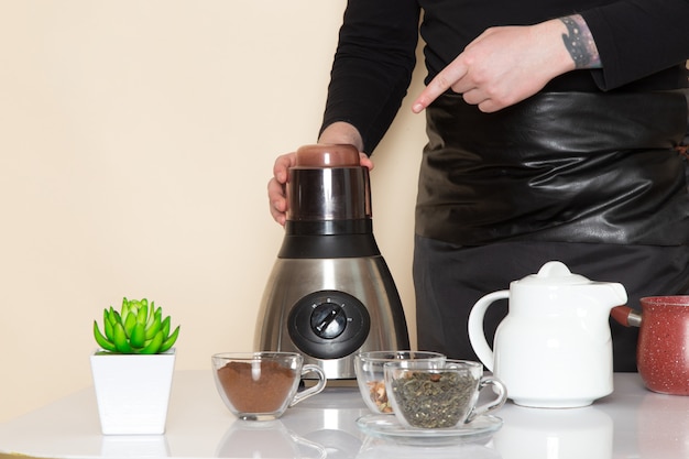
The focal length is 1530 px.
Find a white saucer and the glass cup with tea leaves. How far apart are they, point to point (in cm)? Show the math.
White saucer: pixel (428, 435), depth ≈ 142.3 cm
Glass cup with tea leaves: pixel (440, 393), depth ≈ 143.3 cm
Offset in the image plane ≈ 4.0 cm
Depth offset = 143.3 − 142.3 = 1.0 cm
Total distance = √(offset in the image plane² + depth offset²) = √(4.0² + 1.0²) = 4.1 cm
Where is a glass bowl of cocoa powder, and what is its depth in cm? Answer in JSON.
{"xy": [262, 382], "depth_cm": 154.6}
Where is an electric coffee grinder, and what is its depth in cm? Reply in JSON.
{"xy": [329, 270], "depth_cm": 174.4}
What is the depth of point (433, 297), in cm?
227.5
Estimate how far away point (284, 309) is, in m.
1.75
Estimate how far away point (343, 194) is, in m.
1.78
